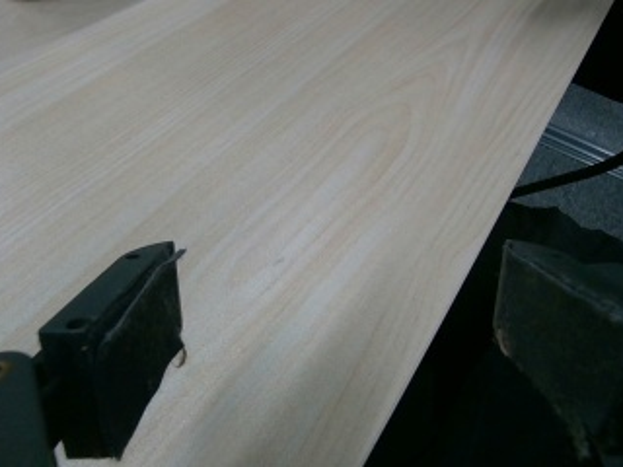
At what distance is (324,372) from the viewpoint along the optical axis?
132 millimetres

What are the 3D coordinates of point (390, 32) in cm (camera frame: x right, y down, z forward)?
(4.7, -12.1, 25.3)

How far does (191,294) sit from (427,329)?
81 mm

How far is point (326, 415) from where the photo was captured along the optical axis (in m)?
0.124

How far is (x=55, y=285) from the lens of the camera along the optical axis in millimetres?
139

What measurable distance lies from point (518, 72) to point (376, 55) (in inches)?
3.24

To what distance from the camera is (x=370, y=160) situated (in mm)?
188

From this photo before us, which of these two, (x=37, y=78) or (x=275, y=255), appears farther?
(x=37, y=78)

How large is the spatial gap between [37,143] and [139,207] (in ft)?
0.189

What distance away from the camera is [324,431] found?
122 millimetres

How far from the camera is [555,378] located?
3.09 inches

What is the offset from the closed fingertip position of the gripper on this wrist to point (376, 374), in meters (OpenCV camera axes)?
(0.012, 0.037, 0.019)

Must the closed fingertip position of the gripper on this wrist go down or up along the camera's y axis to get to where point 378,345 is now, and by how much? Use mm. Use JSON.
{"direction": "down", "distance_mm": 29}

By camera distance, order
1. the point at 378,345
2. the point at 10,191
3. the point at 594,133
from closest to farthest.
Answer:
the point at 378,345, the point at 10,191, the point at 594,133

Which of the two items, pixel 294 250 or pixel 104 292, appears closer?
pixel 104 292

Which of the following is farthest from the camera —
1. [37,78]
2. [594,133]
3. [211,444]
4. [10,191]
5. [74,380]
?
[594,133]

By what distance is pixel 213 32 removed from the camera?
0.234 metres

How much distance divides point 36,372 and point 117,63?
0.190m

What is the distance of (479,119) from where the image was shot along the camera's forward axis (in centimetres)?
21.3

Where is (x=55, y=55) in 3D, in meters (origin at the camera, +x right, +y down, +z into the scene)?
(-0.129, -0.090, 0.210)

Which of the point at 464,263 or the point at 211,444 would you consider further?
the point at 464,263

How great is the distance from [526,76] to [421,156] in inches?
3.98

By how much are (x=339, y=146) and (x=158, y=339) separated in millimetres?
129

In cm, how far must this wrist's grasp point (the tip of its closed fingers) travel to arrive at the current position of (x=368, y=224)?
5.6

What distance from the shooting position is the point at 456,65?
0.239m

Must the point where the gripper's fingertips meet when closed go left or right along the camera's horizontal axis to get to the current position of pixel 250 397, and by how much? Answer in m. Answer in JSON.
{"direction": "left", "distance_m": 0.026}

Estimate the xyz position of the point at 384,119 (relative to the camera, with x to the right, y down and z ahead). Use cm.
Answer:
(3.5, -5.5, 20.5)
